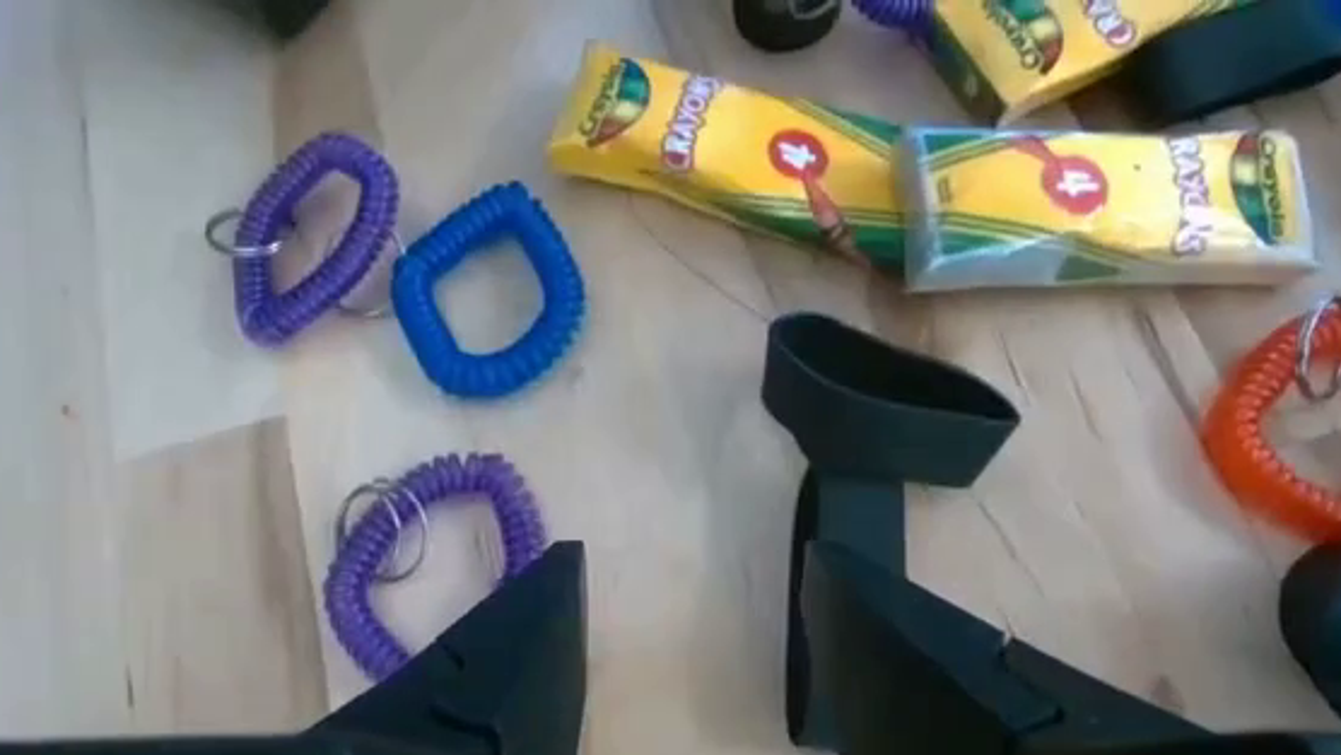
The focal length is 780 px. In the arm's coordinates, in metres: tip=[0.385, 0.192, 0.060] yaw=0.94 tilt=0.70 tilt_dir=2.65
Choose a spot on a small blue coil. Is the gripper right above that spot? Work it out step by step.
Small blue coil: pixel (505, 213)
Where the gripper would land: (720, 615)
Offset right in the image ~ -0.052 m
Offset up in the image ~ 0.100 m
Image right, in the arm's axes = (cos(yaw), sin(yaw)) = (cos(0.94), sin(0.94)) = (0.590, 0.808)
Image up, in the arm's axes = (-sin(yaw), cos(yaw)) = (-0.808, 0.590)
Move = offset right * image right + offset up * image up = -0.052 * (0.590, 0.808) + 0.100 * (-0.808, 0.590) = (-0.111, 0.017) m
New position = tip + move = (0.385, 0.192) + (-0.111, 0.017) = (0.274, 0.209) m
Length of the move = sqrt((-0.111)**2 + 0.017**2) = 0.112 m
Lined up (within 0.02 m)? 0.112 >= 0.02, so no
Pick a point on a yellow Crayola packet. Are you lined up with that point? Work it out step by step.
Yellow Crayola packet: pixel (1045, 208)
Where the gripper would land: (720, 615)
Offset right in the image ~ 0.074 m
Offset up in the image ~ 0.085 m
Image right, in the arm's axes = (cos(yaw), sin(yaw)) = (cos(0.94), sin(0.94)) = (0.590, 0.808)
Image up, in the arm's axes = (-sin(yaw), cos(yaw)) = (-0.808, 0.590)
Move = offset right * image right + offset up * image up = 0.074 * (0.590, 0.808) + 0.085 * (-0.808, 0.590) = (-0.025, 0.110) m
New position = tip + move = (0.385, 0.192) + (-0.025, 0.110) = (0.360, 0.302) m
Length of the move = sqrt((-0.025)**2 + 0.110**2) = 0.113 m
Lined up (within 0.02 m)? 0.113 >= 0.02, so no
